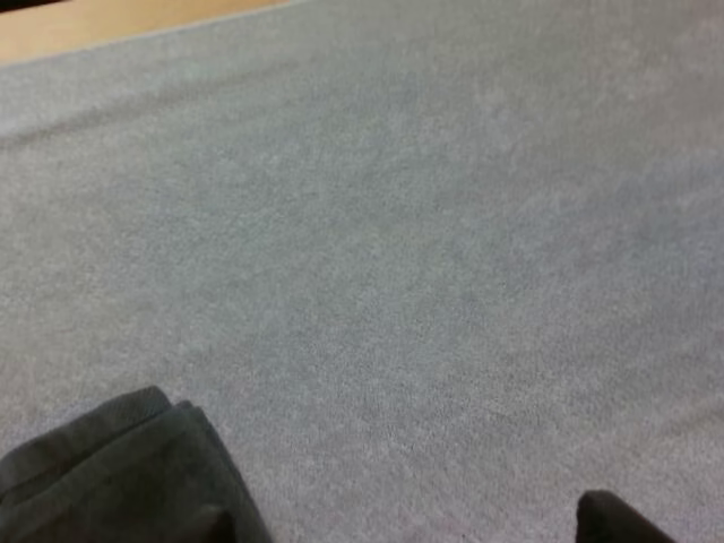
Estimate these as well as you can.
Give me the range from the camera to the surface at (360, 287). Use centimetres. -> 41.6cm
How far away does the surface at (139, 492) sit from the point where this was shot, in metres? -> 0.333m
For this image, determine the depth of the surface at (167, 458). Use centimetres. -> 34.1cm
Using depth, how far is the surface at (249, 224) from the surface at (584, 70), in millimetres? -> 270mm
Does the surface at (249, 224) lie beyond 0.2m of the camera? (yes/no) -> Yes
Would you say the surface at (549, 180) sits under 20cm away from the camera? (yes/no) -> No
